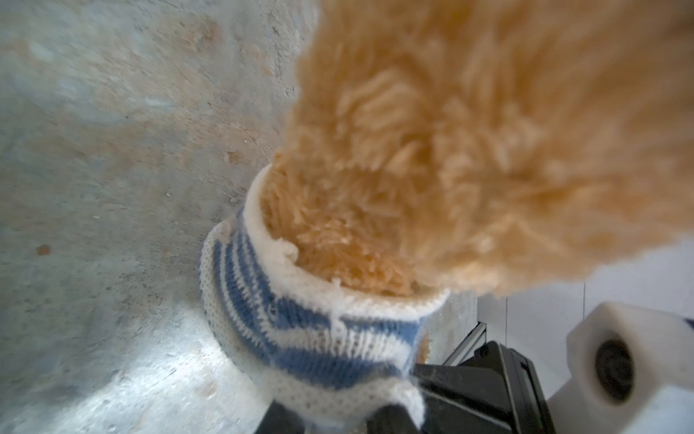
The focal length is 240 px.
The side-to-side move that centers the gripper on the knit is 1 millimeter to the left.
